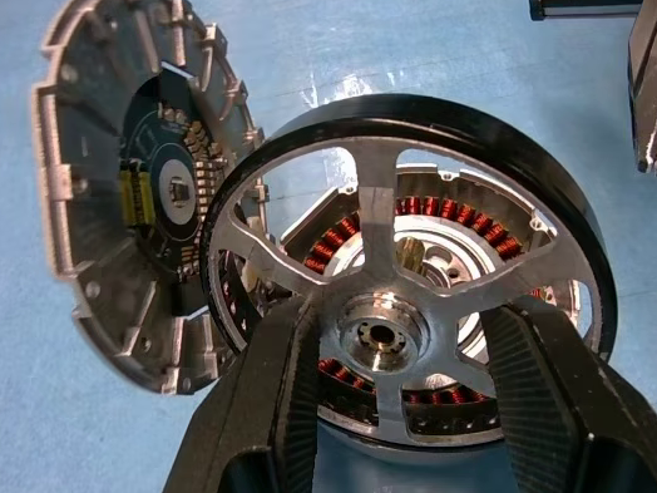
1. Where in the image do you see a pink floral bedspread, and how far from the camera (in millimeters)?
Not found
2. Find the spoked rotor. Give the pixel, then the depth in millimeters.
[409, 300], 98 millimeters
3. Roughly how far is the spot at pixel [33, 403] from the spot at pixel [231, 20] in the actual scene? (in millimeters) Just the number.
222
4. distance the spot at pixel [599, 369] and the spot at pixel [13, 386]
(in millimeters) Just the number.
202
